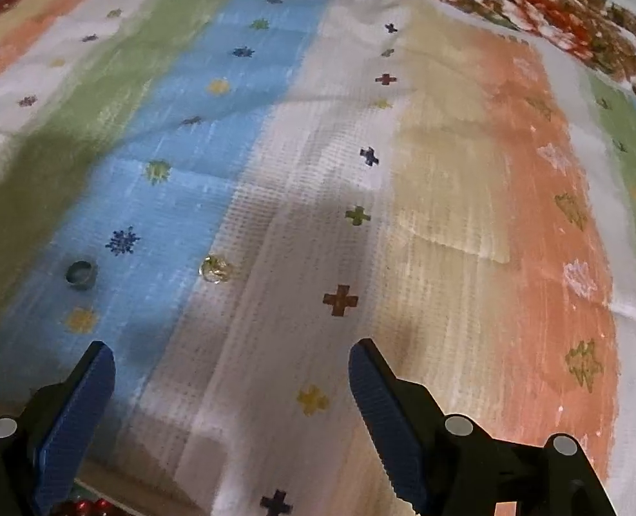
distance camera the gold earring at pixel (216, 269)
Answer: It's about 0.226 m away.
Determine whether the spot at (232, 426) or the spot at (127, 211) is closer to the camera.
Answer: It looks like the spot at (232, 426) is nearer.
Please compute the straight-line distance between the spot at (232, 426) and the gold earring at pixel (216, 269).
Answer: The distance is about 0.091 m.
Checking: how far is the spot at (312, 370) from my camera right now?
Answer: That's 0.202 m.
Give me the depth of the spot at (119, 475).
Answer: About 0.161 m.
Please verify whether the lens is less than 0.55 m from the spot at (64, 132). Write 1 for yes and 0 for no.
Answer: 1
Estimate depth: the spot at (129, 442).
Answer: I'd say 0.171 m.
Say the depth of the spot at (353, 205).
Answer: 0.258 m.
